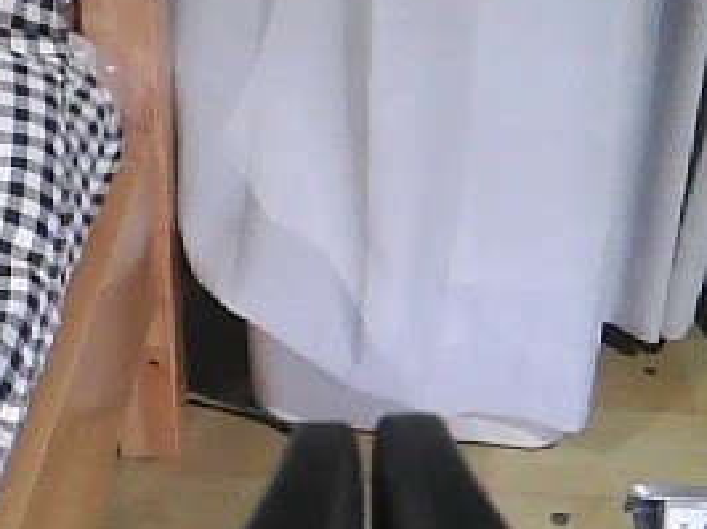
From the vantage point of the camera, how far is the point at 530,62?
44.68 inches

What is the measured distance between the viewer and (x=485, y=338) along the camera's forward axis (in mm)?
1284

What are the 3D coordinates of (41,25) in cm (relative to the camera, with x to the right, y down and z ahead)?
(-23.8, -18.3, 99.8)

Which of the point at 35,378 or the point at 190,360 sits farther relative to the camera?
the point at 190,360

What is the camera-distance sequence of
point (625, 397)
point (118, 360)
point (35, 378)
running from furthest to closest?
point (625, 397)
point (118, 360)
point (35, 378)

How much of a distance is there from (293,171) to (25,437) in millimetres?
415

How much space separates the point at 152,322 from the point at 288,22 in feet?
1.05

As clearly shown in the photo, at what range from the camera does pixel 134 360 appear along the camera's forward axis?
1154 millimetres

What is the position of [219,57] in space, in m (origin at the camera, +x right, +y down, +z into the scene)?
(-0.118, -0.182, 1.148)

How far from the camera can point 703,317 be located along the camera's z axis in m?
1.58

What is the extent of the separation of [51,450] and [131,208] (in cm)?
21.5

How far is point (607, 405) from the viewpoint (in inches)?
57.81

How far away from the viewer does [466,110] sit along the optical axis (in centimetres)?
115.3

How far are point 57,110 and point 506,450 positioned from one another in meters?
0.69

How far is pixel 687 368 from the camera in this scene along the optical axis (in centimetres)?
151.9

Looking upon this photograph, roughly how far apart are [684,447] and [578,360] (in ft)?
0.67

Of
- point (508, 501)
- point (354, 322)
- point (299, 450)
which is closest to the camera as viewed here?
point (299, 450)

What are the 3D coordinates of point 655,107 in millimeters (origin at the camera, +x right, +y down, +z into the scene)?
(299, -155, 1293)

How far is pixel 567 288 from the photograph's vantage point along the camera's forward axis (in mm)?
1254

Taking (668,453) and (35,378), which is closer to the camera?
(35,378)

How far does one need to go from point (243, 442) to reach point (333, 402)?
10.8cm

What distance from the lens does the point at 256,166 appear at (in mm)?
1182

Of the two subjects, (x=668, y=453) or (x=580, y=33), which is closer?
(x=580, y=33)
